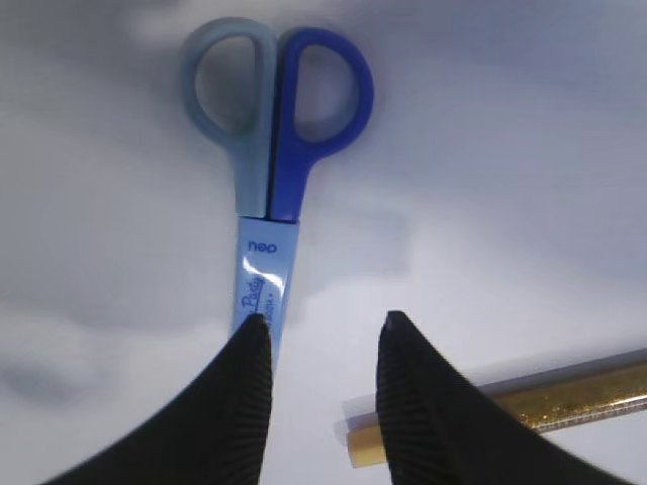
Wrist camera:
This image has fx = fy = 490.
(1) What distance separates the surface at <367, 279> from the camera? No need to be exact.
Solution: It's about 160 millimetres away.
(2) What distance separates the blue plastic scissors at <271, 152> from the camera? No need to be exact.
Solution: It's about 145 millimetres away.
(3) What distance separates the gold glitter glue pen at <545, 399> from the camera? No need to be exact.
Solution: It's about 164 millimetres away.
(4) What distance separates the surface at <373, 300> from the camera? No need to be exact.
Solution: It's about 163 millimetres away.
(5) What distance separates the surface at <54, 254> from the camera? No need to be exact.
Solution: It's about 158 millimetres away.
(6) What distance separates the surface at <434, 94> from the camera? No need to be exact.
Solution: It's about 140 millimetres away.
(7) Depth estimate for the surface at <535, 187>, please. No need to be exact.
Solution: The depth is 149 millimetres.
